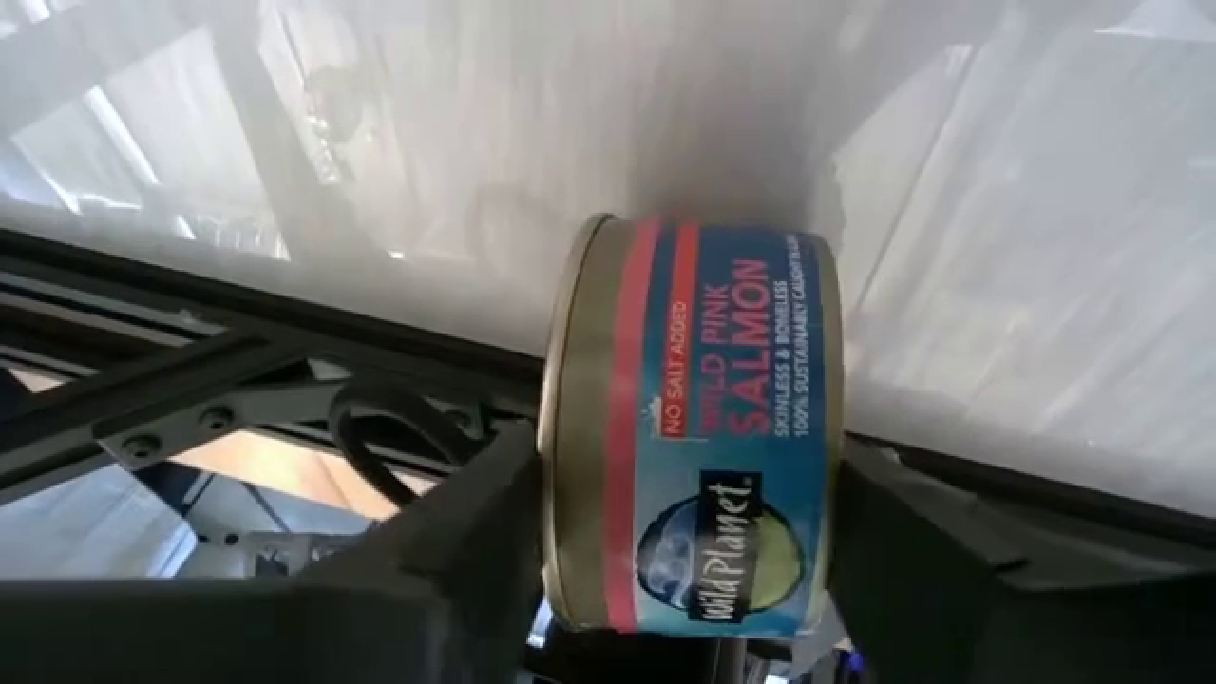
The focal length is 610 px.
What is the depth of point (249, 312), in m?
0.210
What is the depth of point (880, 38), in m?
0.107
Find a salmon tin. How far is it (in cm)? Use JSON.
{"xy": [694, 422], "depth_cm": 9.0}
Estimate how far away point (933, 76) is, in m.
0.109
